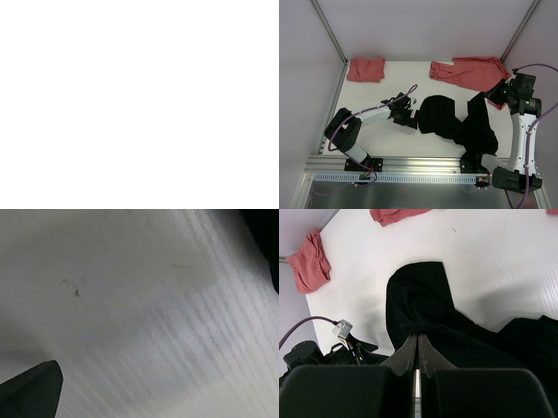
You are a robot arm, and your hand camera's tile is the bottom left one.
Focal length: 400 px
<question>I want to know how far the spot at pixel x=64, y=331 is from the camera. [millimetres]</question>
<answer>Close to 153 millimetres.</answer>
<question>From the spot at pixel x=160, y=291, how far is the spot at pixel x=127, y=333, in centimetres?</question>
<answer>Estimated: 2.2 centimetres.</answer>
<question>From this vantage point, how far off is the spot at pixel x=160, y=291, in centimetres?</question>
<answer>15.5 centimetres or so.</answer>
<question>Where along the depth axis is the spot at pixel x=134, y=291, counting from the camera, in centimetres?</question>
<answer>That's 15.2 centimetres.</answer>
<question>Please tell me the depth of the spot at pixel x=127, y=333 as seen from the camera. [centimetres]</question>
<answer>The depth is 16.1 centimetres.</answer>
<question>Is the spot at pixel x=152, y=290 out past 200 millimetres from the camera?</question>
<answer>No</answer>
